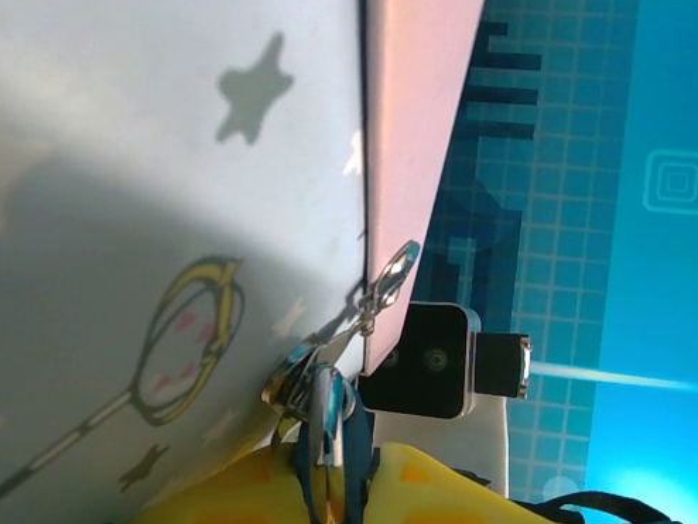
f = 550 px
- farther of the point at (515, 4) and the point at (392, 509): The point at (515, 4)
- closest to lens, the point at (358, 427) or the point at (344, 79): The point at (344, 79)
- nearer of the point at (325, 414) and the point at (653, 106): The point at (325, 414)
